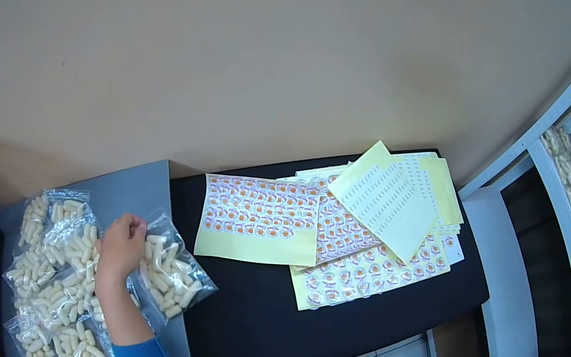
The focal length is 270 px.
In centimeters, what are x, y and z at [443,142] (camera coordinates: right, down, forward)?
(41.6, -10.6, 63.0)

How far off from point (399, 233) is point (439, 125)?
12.54 inches

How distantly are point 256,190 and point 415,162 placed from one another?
36.5cm

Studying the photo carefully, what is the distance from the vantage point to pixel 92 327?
28.7 cm

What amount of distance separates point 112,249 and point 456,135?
0.79 metres

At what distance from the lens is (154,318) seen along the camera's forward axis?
0.32 metres

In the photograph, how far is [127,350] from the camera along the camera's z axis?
0.726 ft

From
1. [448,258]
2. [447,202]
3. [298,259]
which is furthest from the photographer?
[447,202]

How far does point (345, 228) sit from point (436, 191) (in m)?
0.25

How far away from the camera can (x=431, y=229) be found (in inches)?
20.05

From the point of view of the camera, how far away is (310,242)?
1.485ft

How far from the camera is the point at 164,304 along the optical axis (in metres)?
0.32

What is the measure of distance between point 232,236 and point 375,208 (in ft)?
0.90

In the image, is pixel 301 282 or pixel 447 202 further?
pixel 447 202

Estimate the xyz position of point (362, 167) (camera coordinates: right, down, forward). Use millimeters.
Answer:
(155, -24, 537)

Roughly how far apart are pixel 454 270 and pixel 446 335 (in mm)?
782

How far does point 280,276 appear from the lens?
435 millimetres

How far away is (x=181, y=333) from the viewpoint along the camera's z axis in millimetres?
312

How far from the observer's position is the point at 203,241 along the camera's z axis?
454mm

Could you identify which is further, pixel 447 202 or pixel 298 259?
pixel 447 202

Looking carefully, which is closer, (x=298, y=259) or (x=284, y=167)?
(x=298, y=259)

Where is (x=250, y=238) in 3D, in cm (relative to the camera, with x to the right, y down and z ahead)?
(-6.1, 10.2, 46.0)

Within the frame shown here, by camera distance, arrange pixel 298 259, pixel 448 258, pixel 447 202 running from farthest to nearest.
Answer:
1. pixel 447 202
2. pixel 448 258
3. pixel 298 259
